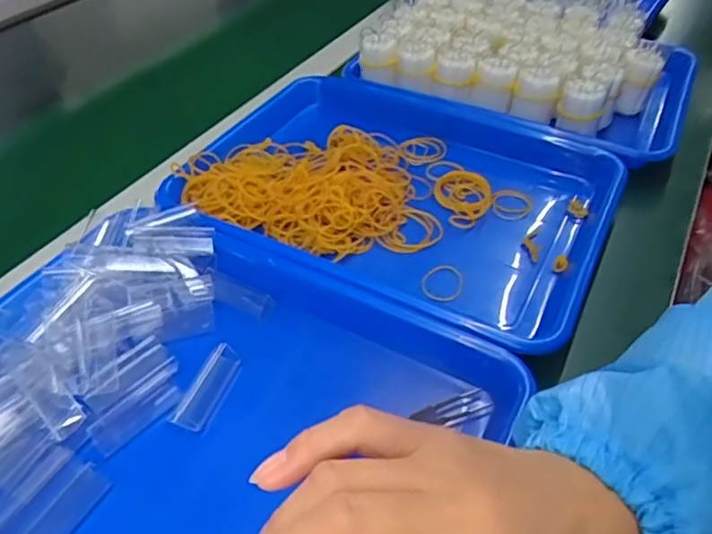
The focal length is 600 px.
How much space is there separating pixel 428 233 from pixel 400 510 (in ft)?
1.009

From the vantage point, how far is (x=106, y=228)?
42.5cm

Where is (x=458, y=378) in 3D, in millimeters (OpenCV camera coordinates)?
(65, 70, 378)

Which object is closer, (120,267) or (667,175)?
(120,267)

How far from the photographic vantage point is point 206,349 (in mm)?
385

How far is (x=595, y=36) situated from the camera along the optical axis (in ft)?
2.004

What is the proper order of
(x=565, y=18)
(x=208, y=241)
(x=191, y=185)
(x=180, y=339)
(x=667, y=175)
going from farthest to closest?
(x=565, y=18) → (x=667, y=175) → (x=191, y=185) → (x=208, y=241) → (x=180, y=339)

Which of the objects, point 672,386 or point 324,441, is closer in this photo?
point 324,441

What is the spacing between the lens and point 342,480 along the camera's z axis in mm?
194

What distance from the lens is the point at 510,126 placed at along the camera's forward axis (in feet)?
1.788

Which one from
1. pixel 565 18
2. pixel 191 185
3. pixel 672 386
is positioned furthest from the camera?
pixel 565 18

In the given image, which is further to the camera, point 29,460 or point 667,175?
point 667,175

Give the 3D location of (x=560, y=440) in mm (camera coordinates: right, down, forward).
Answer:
(85, 72, 250)

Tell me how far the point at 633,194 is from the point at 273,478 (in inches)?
17.62

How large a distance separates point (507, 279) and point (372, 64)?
0.912ft

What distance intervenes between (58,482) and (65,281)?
0.431 feet

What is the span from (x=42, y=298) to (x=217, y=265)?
112 millimetres

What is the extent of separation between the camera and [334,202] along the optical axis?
1.517ft

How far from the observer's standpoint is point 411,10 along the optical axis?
0.636 meters

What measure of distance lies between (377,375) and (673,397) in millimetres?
190

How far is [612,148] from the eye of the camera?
1.705ft

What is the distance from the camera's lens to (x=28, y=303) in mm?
382

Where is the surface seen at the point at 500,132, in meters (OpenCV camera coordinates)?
(0.131, -0.122, 0.544)
